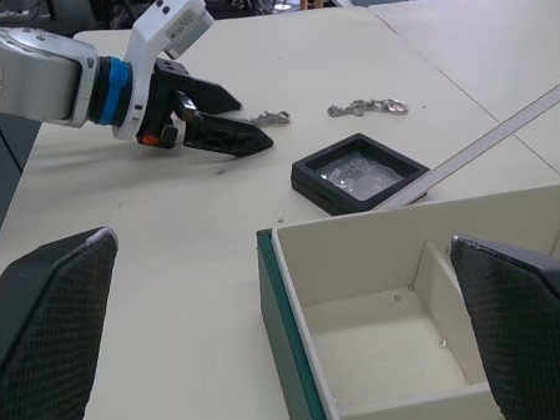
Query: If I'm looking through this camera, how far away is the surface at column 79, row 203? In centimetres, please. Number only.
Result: 33.8
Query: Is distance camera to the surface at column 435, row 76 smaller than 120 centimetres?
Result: Yes.
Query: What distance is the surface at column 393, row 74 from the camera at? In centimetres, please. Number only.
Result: 50.4
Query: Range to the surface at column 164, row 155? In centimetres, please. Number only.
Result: 38.7
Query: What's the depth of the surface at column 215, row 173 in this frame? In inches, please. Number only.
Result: 14.5
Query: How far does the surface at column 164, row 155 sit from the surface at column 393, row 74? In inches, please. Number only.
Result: 10.1
